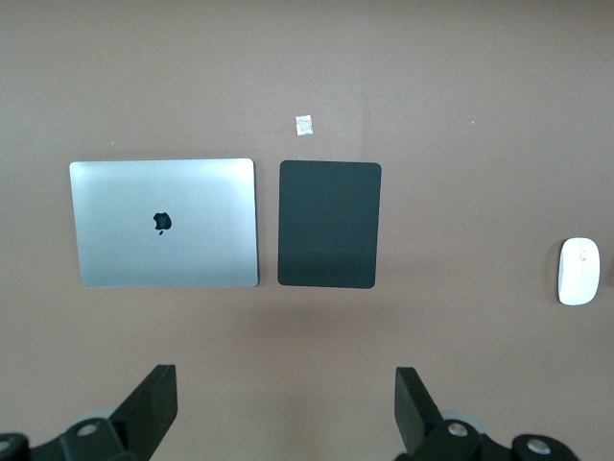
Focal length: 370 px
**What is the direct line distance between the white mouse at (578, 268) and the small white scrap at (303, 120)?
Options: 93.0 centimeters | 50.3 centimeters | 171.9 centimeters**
50.3 centimeters

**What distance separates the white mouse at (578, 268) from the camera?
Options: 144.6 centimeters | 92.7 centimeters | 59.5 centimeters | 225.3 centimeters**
59.5 centimeters

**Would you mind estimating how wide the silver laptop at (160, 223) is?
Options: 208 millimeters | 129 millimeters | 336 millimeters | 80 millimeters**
208 millimeters

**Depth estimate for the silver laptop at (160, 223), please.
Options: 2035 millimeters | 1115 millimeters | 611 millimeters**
611 millimeters

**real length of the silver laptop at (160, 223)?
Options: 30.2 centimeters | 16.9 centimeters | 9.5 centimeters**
30.2 centimeters

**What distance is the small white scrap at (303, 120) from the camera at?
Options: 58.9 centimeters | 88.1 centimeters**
58.9 centimeters

